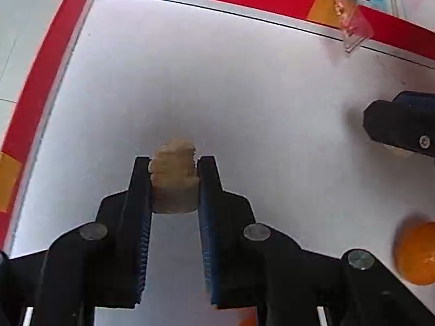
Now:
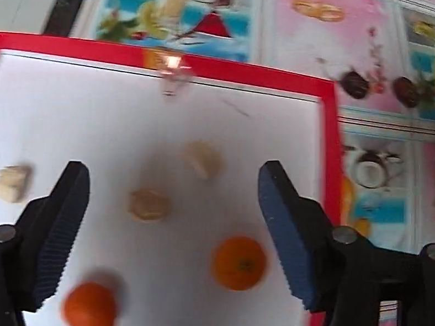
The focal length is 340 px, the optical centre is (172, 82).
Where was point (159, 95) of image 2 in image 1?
[318, 57]
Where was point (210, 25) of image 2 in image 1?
out of view
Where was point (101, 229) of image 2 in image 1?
hidden
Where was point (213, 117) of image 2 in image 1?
[376, 84]
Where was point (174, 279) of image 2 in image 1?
hidden
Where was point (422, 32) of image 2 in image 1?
out of view
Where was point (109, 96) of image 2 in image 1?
[259, 51]
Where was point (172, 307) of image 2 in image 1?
hidden
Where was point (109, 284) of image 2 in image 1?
hidden
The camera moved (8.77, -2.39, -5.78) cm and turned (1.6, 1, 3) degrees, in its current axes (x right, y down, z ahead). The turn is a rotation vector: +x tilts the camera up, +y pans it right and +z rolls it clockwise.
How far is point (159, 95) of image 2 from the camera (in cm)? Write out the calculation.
Match in image 1: (318, 57)
Lens distortion: too large to triangulate
Depth by eye: about 24.0 cm
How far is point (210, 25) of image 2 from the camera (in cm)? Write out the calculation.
Match in image 1: out of view, so can't triangulate
Depth by eye: about 28.2 cm
